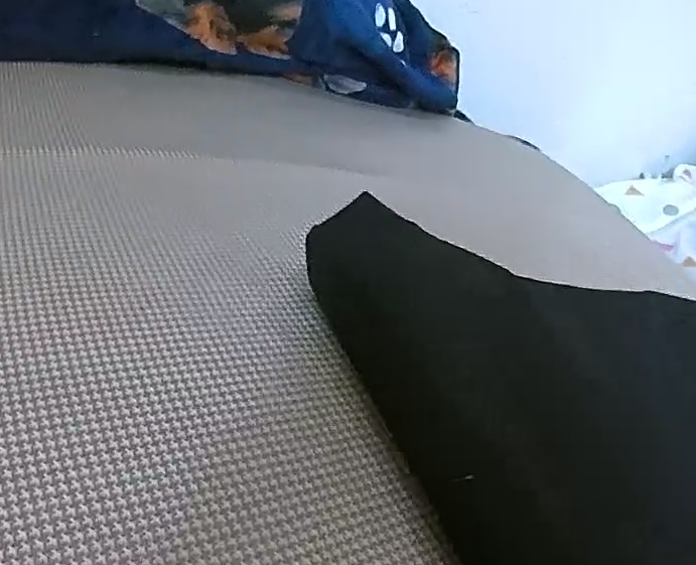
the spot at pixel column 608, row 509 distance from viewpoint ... 0.163 meters
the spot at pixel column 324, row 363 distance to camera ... 0.216 meters
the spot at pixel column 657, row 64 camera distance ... 0.910 meters
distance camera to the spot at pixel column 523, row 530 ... 0.153 meters
